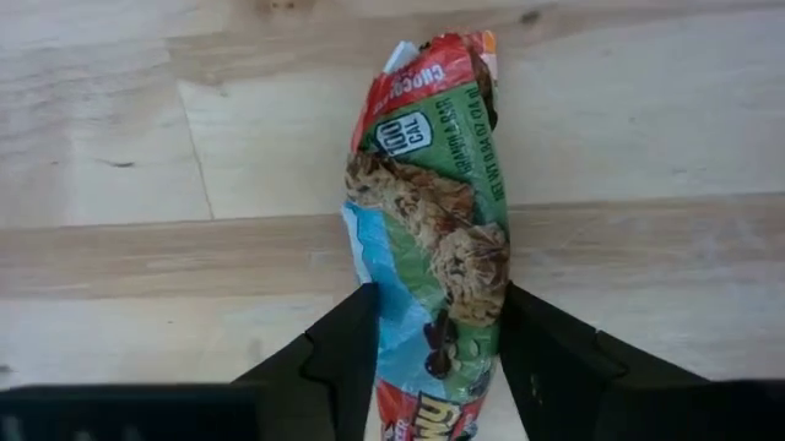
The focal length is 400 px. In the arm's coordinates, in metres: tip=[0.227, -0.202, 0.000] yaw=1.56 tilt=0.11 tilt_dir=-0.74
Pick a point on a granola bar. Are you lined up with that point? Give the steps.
Granola bar: pixel (429, 262)
Where the gripper would land: (432, 294)
Gap right in the picture ≈ -0.001 m
Gap up in the picture ≈ 0.018 m
Picture right, in the arm's axes = (cos(yaw), sin(yaw)) = (cos(1.56), sin(1.56)) = (0.011, 1.000)
Picture up, in the arm's axes = (-sin(yaw), cos(yaw)) = (-1.000, 0.011)
Move = gap right * picture right + gap up * picture up = -0.001 * (0.011, 1.000) + 0.018 * (-1.000, 0.011) = (-0.018, -0.001) m
Goal = tip + move = (0.227, -0.202) + (-0.018, -0.001) = (0.209, -0.203) m
Distance to move = sqrt((-0.018)^2 + (-0.001)^2) = 0.018 m
Lined up (within 0.02 m)? 0.018 < 0.02, so yes
